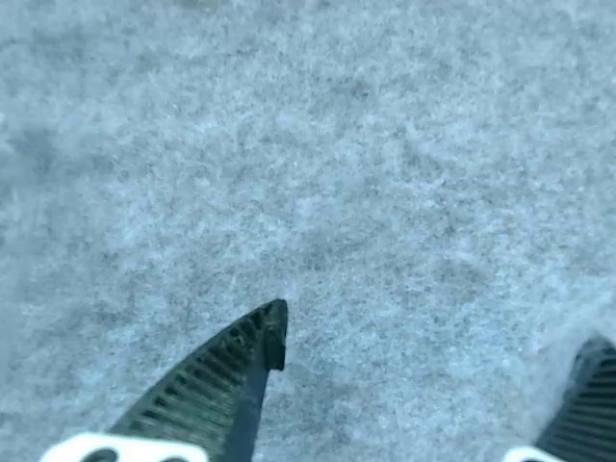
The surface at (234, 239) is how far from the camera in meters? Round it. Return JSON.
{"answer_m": 0.14}
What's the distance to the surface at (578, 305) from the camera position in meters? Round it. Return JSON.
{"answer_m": 0.13}
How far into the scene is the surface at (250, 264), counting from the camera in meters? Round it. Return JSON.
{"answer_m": 0.14}
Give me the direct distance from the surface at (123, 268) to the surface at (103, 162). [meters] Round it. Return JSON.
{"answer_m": 0.04}
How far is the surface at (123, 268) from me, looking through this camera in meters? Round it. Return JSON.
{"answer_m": 0.14}
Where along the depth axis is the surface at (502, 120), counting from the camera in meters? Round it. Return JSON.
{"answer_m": 0.14}
